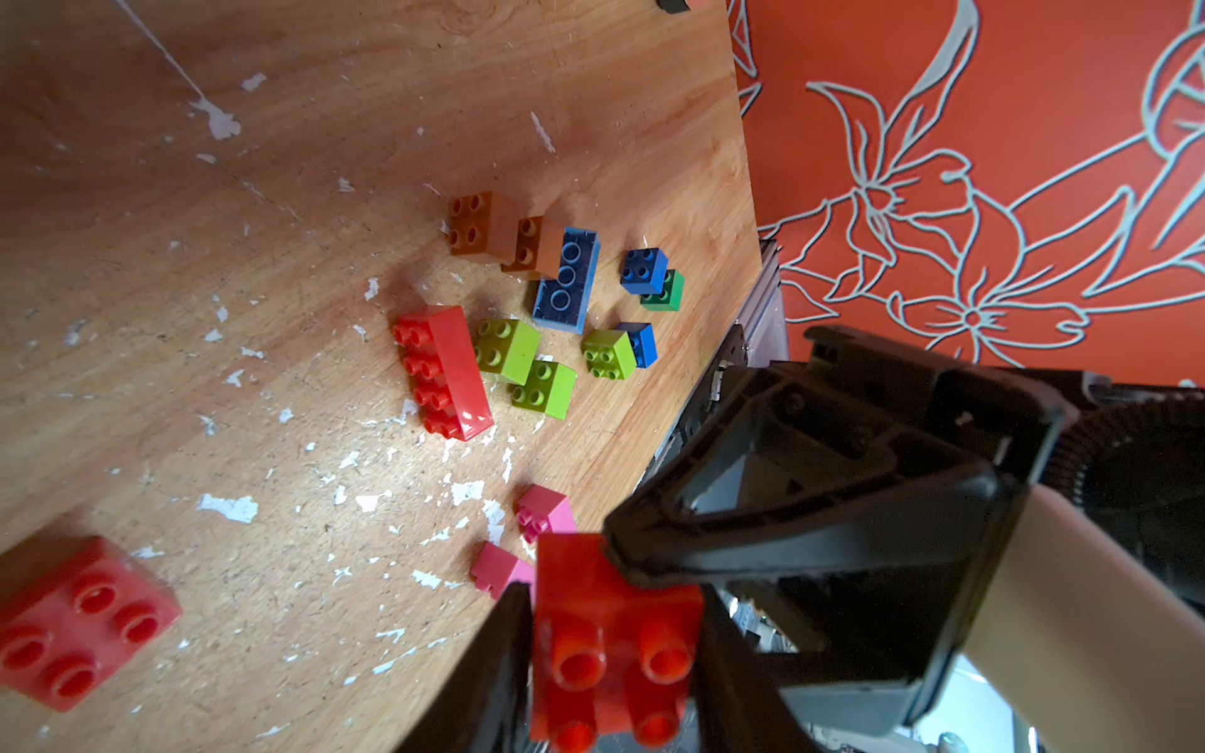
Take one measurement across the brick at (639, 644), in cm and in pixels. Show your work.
Real size ≈ 3.0 cm
Edge pixels: (534, 641), (697, 647)
Size in the image = √((697 - 534)² + (647 - 641)²) = 163 px
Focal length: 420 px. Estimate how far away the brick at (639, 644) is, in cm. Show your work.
Depth = focal length · real size / size in the image = 420 · 3.0 / 163 = 7.7 cm
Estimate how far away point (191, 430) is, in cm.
15.8
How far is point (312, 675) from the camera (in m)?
0.197
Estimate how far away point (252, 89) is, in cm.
16.5
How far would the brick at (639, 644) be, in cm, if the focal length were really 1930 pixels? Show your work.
Depth = focal length · real size / size in the image = 1930 · 3.0 / 163 = 35.5 cm
